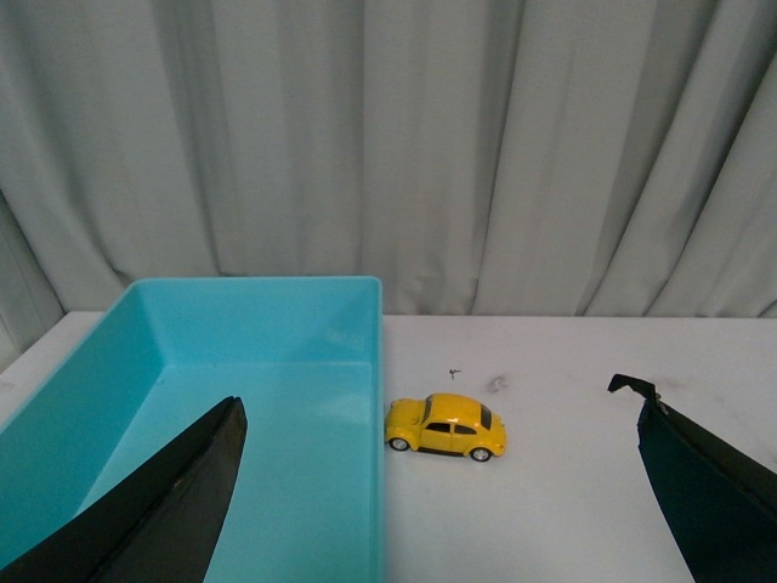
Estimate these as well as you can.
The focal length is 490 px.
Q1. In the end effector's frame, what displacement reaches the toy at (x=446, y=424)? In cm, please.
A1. Using the gripper's own axes, the move from the fingertips to the toy at (x=446, y=424) is 4.0 cm to the right, 22.3 cm down and 22.0 cm forward.

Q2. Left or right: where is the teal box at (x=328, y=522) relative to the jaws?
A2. The answer is left.

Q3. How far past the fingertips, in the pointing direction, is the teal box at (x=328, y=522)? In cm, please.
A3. Estimated 15.1 cm.

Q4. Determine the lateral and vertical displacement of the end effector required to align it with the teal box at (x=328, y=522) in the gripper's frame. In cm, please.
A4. It's 5.3 cm to the left and 25.6 cm down in the gripper's frame.

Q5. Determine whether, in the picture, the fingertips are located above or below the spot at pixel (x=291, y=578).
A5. In the picture, the fingertips are above the spot at pixel (x=291, y=578).

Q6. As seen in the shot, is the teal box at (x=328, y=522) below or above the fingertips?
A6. In the shot, the teal box at (x=328, y=522) is below the fingertips.

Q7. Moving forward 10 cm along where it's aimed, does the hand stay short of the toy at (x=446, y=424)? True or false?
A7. True.

